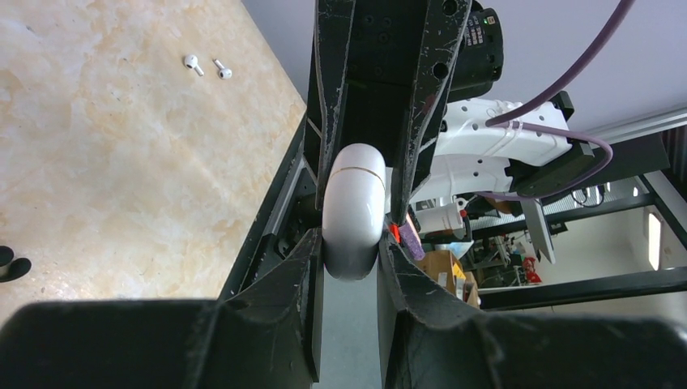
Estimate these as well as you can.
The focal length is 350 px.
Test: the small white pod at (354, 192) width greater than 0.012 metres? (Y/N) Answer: Y
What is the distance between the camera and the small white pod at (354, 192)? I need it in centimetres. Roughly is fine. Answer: around 12 centimetres
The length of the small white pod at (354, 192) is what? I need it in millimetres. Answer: around 51 millimetres
